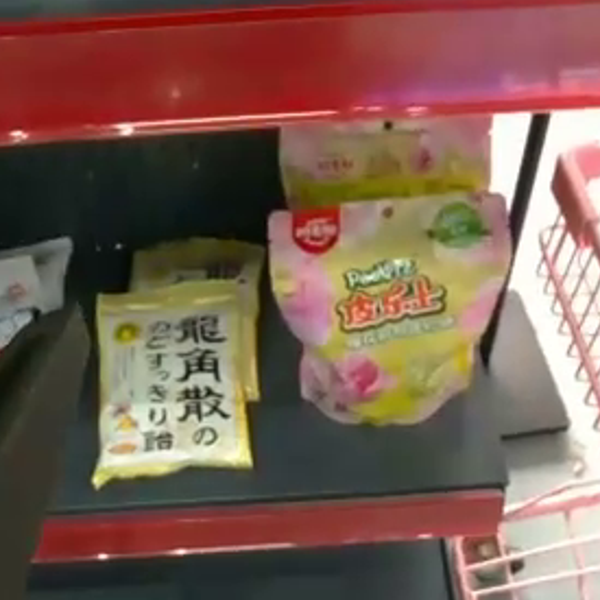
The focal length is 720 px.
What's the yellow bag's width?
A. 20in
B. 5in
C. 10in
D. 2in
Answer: B. 5in
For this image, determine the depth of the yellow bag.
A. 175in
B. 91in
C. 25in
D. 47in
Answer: C. 25in
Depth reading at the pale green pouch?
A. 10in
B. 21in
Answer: B. 21in
